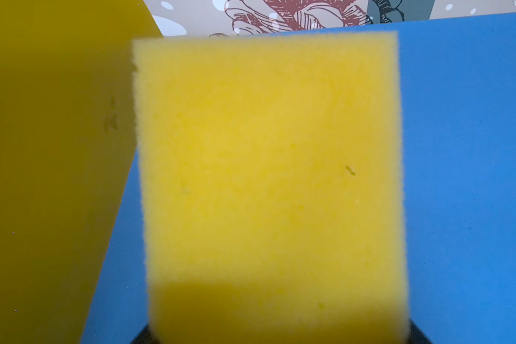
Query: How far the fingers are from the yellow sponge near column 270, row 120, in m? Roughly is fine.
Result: 0.07
